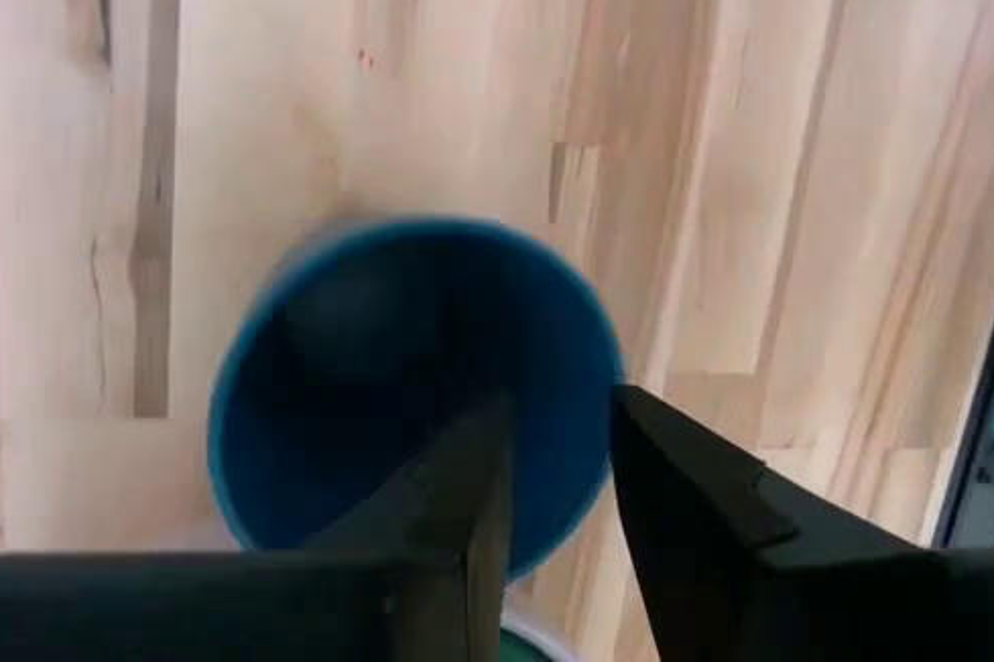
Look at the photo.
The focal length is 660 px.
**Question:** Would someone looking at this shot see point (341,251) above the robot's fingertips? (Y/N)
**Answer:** Y

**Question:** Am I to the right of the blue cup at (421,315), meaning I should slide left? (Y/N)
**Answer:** Y

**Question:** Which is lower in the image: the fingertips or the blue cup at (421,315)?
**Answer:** the fingertips

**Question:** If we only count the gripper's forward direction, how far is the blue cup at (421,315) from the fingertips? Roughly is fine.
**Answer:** approx. 0.11 m

